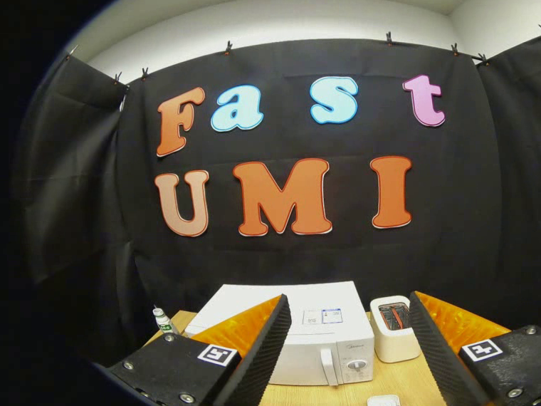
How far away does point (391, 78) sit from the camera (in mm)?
708

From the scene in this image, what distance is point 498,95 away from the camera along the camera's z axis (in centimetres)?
52.8

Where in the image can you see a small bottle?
(162,320)

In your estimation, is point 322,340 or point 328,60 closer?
point 322,340

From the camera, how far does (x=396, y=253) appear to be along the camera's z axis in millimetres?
746

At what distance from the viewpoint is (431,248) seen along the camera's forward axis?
71.2 cm

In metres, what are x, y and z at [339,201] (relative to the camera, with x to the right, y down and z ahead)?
(0.239, -0.007, 0.779)

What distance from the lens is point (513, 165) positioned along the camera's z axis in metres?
0.530

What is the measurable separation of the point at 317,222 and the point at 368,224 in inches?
7.22

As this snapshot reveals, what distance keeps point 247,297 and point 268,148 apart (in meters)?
0.563

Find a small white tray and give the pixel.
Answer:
(386, 403)

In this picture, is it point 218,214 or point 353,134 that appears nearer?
point 353,134

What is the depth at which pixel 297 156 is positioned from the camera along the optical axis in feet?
2.624

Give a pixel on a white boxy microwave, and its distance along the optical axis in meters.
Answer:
(310,334), 0.375 meters

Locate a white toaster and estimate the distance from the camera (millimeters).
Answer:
(394, 331), 405 millimeters

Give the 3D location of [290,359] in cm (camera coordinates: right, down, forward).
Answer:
(0.8, 34.6, 35.8)

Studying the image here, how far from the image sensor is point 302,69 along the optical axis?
0.787 m

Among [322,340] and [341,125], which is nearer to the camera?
[322,340]

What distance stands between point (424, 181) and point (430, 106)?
0.358 meters

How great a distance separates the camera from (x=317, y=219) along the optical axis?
79.9 centimetres

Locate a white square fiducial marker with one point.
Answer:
(217, 354)

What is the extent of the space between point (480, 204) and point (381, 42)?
3.033ft
